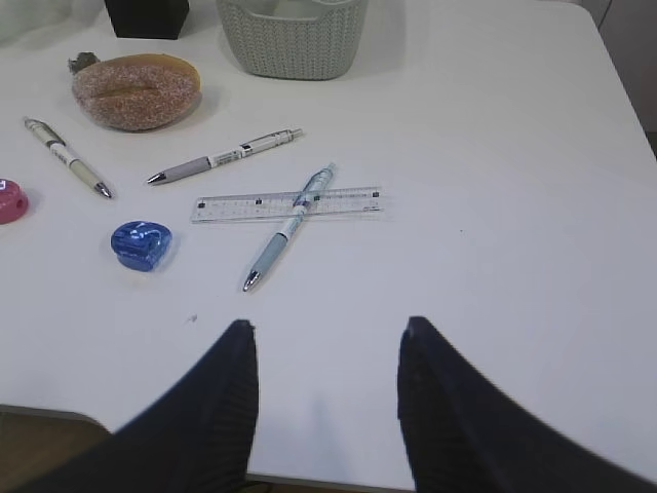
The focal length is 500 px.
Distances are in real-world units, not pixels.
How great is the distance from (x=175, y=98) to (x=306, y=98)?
0.133 m

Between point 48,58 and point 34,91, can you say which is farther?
point 48,58

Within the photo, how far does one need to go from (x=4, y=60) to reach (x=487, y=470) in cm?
66.1

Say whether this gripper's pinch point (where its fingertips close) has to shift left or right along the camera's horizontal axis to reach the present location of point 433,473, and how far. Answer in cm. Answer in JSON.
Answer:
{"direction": "right", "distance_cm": 2.0}

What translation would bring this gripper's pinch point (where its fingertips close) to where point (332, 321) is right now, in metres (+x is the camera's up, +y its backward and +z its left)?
(-0.043, -0.243, -0.002)

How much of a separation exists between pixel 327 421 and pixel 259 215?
0.575 ft

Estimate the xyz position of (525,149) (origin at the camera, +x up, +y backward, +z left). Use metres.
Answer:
(0.074, -0.483, -0.186)

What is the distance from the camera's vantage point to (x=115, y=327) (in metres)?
0.361

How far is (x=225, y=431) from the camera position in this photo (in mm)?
86

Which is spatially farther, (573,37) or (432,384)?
(573,37)

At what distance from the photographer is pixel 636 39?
1322 mm

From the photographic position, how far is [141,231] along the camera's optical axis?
1.278 ft

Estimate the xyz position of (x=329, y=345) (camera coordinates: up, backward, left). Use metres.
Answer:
(-0.083, -0.352, 0.001)

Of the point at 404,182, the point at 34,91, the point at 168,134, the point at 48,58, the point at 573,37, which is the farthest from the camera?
the point at 573,37

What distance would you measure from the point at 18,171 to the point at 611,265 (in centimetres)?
50.9

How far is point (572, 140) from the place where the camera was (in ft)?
1.615

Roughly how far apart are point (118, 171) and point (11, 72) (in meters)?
0.212

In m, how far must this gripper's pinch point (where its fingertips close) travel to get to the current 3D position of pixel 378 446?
0.222

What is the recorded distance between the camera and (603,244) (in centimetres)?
41.3

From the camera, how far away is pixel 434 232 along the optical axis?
1.369 ft

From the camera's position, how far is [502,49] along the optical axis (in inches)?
23.13

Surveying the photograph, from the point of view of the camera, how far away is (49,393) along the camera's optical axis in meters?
0.331

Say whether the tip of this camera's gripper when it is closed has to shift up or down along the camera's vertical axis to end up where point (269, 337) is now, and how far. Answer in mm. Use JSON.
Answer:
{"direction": "down", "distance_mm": 52}

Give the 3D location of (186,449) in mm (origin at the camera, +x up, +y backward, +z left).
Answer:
(-30, -69, 19)

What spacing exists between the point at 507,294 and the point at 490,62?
0.308m

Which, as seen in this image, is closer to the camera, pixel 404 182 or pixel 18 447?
pixel 18 447

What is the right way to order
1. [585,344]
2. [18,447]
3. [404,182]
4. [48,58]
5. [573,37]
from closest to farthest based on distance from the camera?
[18,447]
[585,344]
[404,182]
[48,58]
[573,37]
